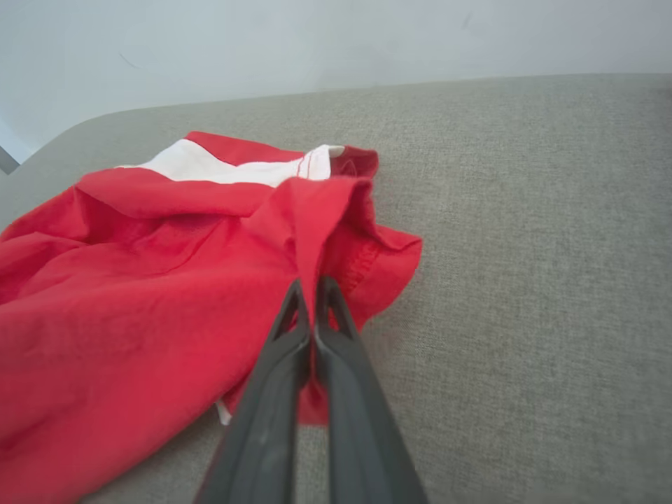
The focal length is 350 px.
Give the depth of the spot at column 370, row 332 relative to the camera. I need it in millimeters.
155 millimeters

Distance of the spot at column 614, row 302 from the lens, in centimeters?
14.3 centimeters

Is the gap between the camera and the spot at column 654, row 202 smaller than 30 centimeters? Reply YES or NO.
YES

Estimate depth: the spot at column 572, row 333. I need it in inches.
5.5 inches

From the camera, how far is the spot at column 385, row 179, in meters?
0.212 meters

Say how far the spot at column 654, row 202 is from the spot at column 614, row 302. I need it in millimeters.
65 millimeters

